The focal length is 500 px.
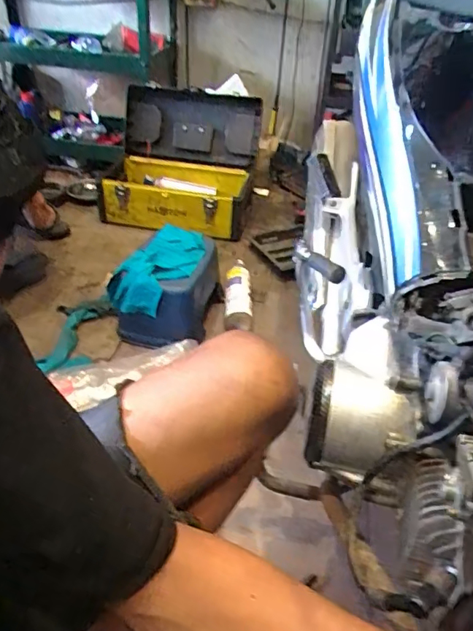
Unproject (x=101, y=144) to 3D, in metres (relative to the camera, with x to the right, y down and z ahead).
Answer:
(-0.549, -0.695, 2.019)

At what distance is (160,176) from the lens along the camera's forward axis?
1725 millimetres

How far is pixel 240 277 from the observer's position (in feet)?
4.156

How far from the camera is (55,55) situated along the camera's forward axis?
2.049 meters

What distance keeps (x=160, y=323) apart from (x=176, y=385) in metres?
0.672

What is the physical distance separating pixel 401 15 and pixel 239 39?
64.89 inches

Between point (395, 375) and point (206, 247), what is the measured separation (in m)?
0.738

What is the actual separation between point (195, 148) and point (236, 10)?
28.20 inches

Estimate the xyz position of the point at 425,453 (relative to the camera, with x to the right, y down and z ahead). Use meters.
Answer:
(0.186, 0.135, 0.489)

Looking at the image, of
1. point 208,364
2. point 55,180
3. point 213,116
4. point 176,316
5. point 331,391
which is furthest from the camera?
point 55,180

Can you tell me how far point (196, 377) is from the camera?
0.461m

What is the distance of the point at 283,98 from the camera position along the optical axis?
83.05 inches

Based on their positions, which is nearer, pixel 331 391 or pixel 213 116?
pixel 331 391

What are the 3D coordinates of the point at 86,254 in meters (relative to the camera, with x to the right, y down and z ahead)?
(-0.464, -0.189, 1.539)

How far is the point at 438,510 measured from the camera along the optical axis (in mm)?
426

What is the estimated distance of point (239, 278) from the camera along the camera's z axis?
127.0 cm

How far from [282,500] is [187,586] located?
0.542m

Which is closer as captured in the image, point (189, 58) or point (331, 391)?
point (331, 391)

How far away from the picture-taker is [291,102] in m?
2.064

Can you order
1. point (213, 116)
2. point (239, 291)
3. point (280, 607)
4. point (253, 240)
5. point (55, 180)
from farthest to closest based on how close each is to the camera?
point (55, 180) → point (213, 116) → point (253, 240) → point (239, 291) → point (280, 607)

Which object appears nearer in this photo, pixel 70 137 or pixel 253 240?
pixel 253 240

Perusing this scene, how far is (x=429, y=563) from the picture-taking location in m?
0.437

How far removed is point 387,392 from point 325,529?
1.297 ft
